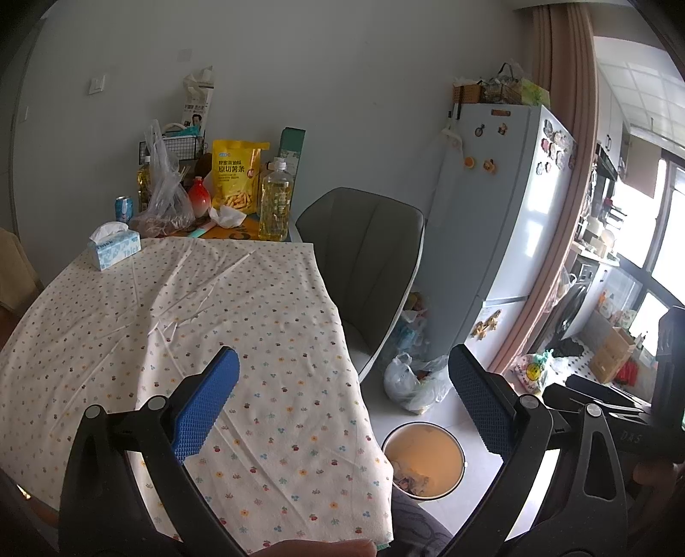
What's the distance from my viewpoint to the crumpled white tissue at pixel (229, 216)? (Unit: cm)

83.0

the depth at the can at pixel (123, 208)? (Unit: cm)

58.0

Farther one, the bin at pixel (391, 439) or the yellow snack bag at pixel (236, 176)?

yellow snack bag

If you measured from the camera, would the flowered cloth at pixel (193, 325) or the oil bottle at pixel (275, 202) be closer?

flowered cloth

Kindly provide the distance between the oil bottle at pixel (275, 202) and the crumpled white tissue at pixel (229, 216). (Unit: cm)

23.9

